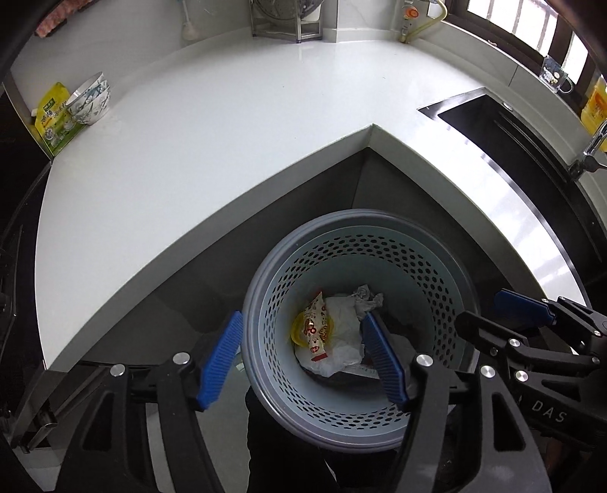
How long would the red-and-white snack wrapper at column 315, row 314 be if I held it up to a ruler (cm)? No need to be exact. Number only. 11
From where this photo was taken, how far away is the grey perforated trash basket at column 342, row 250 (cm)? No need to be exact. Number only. 32
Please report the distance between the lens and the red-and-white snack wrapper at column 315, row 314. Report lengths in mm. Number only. 389
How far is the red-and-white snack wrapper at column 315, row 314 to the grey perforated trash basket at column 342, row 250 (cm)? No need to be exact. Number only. 13
